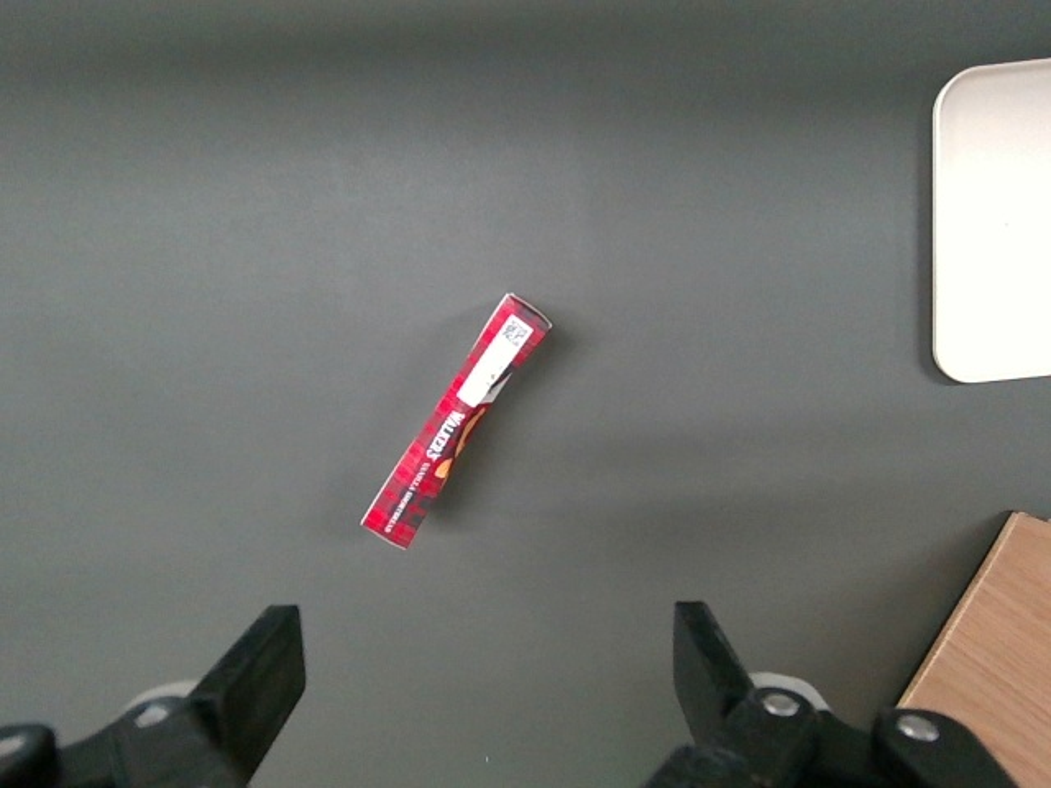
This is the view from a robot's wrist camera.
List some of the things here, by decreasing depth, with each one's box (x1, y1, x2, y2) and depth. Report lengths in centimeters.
- white plastic tray: [933, 59, 1051, 383]; 53.2 cm
- red plaid box: [361, 294, 552, 548]; 47.6 cm

